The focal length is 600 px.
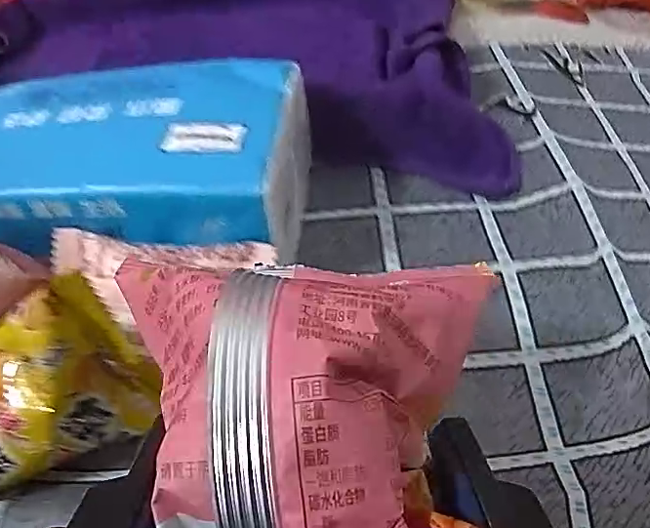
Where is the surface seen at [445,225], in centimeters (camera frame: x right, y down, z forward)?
(4.8, -1.5, 23.8)

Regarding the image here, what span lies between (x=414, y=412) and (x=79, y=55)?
1.271 ft

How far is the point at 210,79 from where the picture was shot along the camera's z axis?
21.9 centimetres

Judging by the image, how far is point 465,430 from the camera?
0.108 metres

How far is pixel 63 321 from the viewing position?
0.151 meters

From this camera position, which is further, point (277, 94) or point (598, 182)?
point (598, 182)

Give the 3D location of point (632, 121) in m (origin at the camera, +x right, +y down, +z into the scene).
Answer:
(0.165, -0.077, 0.286)

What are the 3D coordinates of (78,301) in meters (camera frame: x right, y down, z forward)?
(-0.067, 0.010, 0.153)

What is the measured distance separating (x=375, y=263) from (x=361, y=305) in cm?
13.4

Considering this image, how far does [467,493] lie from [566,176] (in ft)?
0.639

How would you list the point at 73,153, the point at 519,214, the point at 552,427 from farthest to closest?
1. the point at 519,214
2. the point at 73,153
3. the point at 552,427

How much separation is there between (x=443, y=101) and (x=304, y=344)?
19.1 centimetres

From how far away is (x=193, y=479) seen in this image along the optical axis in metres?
0.078

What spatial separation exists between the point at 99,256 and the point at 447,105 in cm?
15.6

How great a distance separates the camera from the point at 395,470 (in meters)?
0.083

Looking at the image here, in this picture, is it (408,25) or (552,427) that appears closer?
(552,427)

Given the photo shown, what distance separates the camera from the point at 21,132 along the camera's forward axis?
20.8cm

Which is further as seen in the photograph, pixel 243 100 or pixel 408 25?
pixel 408 25

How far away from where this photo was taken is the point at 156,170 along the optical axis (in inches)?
7.32

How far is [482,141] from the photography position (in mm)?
254

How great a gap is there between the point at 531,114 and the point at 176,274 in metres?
0.237

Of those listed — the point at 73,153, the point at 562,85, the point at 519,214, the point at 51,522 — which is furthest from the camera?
the point at 562,85

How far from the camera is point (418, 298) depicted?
9.9 centimetres
